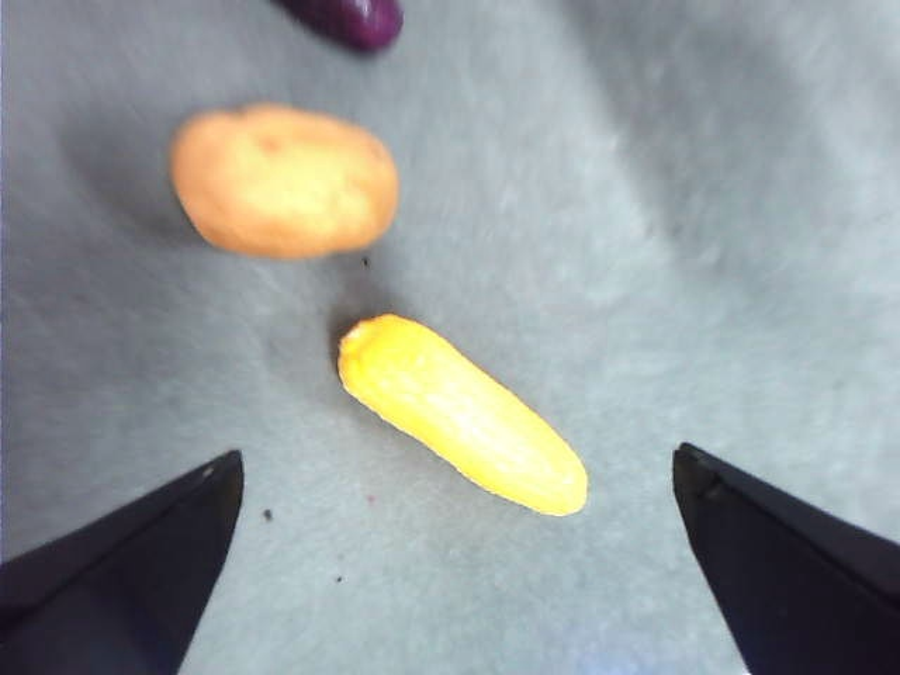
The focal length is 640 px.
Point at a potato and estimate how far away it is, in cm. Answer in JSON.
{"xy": [276, 182], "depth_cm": 24.4}
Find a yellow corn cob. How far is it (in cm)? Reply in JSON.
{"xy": [398, 366], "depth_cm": 25.5}
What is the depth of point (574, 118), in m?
0.401
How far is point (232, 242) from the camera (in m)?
0.256
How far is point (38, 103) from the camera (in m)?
0.263
